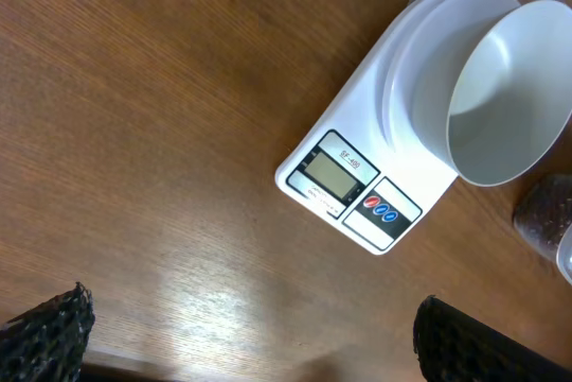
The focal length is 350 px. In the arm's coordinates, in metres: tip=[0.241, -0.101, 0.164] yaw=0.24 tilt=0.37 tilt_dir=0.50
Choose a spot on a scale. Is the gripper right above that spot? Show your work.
Scale: at (362, 176)
Spot straight below the gripper: (172, 155)
Gap right in the image ~ 0.152 m
Gap up in the image ~ -0.025 m
Image right, in the arm's axes = (cos(yaw), sin(yaw)) = (cos(0.24), sin(0.24)) = (0.971, 0.238)
Image up, in the arm's axes = (-sin(yaw), cos(yaw)) = (-0.238, 0.971)
Move = gap right * image right + gap up * image up = 0.152 * (0.971, 0.238) + (-0.025) * (-0.238, 0.971) = (0.154, 0.012) m
New position = tip + move = (0.241, -0.101) + (0.154, 0.012) = (0.395, -0.089) m
Length of the move = sqrt(0.154**2 + 0.012**2) = 0.154 m
Lined up (within 0.02 m)? 0.154 >= 0.02, so no
